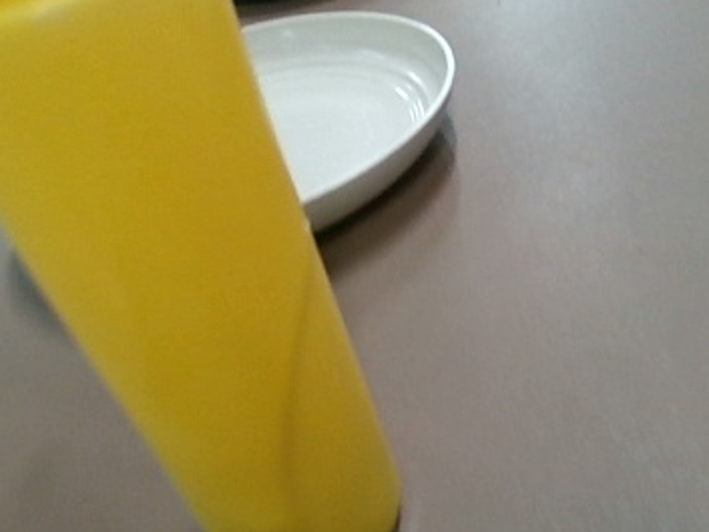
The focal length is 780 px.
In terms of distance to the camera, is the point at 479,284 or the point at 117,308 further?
the point at 479,284

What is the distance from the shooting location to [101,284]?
0.386ft

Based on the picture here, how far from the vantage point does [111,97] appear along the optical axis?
0.331ft

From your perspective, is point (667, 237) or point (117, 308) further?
point (667, 237)

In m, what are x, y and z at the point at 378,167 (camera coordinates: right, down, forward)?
(0.008, -0.033, 0.264)

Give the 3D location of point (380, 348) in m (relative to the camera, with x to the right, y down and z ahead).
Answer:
(0.008, 0.025, 0.229)

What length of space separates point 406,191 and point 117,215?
0.19 metres

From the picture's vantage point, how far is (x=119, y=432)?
22.9 centimetres

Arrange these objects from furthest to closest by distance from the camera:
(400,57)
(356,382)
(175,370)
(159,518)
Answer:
(400,57)
(159,518)
(356,382)
(175,370)

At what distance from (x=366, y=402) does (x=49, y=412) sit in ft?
0.42

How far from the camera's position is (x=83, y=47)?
97 mm

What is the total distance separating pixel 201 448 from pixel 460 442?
0.08 metres

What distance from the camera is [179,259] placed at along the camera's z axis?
0.383ft

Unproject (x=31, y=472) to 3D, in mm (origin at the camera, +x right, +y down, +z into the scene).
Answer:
(-94, 60, 224)

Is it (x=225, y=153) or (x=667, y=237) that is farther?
(x=667, y=237)

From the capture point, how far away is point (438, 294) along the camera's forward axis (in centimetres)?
24.3

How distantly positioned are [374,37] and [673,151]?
0.533 ft

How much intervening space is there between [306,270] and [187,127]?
1.49 inches

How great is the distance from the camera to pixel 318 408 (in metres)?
0.15

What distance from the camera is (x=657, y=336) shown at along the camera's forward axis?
206mm

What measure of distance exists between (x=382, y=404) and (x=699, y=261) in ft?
0.34

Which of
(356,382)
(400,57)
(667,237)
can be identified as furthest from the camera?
(400,57)

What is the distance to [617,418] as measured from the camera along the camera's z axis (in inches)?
7.40
